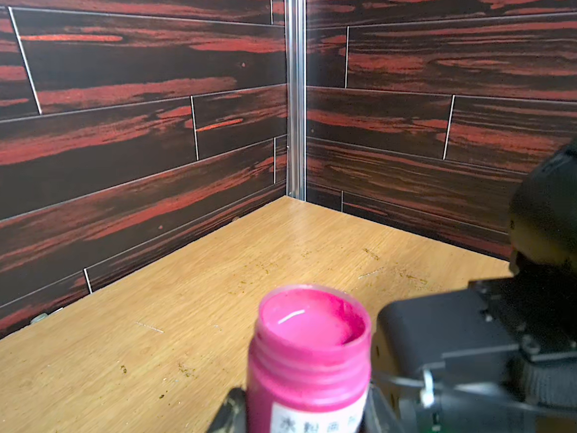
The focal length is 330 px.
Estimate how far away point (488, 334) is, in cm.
13.5
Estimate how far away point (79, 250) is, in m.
0.50
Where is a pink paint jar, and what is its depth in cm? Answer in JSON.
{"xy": [309, 358], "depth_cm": 7.1}
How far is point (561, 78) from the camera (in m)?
0.50
